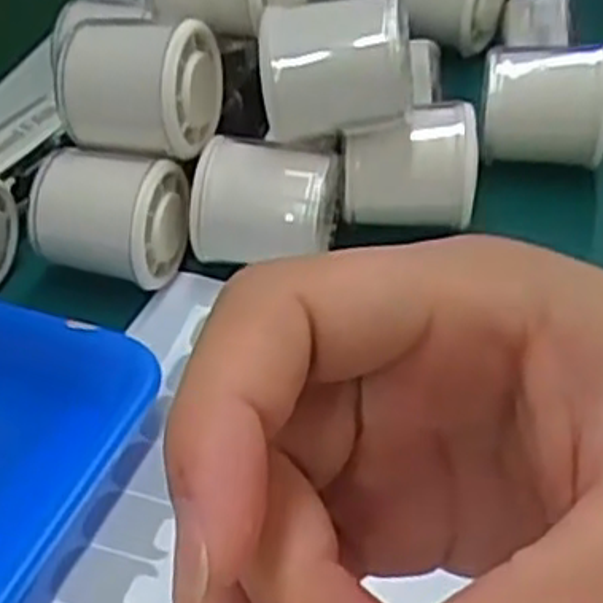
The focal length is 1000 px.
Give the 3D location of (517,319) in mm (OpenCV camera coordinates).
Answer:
(33, 3, 157)

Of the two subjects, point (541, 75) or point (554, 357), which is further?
point (541, 75)

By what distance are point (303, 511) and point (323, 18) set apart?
0.325 meters

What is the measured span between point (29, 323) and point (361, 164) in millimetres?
163

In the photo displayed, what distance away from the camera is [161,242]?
44.2cm

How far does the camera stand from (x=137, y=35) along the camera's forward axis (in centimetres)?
44.2

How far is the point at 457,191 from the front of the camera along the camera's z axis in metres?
0.470

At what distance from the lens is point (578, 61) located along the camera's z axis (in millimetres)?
520

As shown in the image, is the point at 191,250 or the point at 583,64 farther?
the point at 583,64

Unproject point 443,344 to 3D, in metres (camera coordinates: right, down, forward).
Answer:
(0.022, 0.007, 0.156)

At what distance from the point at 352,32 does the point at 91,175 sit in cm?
12.9

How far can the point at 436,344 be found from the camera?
156 mm

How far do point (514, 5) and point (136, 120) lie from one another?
28.3 centimetres

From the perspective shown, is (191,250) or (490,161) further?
(490,161)

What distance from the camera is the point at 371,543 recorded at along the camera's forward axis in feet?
0.632

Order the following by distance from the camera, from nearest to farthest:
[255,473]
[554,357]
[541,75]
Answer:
[255,473]
[554,357]
[541,75]

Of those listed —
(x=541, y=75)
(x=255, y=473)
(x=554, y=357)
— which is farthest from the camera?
(x=541, y=75)

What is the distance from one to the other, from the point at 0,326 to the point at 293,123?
0.152 metres

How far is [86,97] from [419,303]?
324 millimetres

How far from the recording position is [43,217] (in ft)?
1.458

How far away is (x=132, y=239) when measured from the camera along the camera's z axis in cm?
43.8

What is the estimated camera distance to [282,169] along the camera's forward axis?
445 millimetres

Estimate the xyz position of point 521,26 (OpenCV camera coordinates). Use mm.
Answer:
(131, -165, 638)
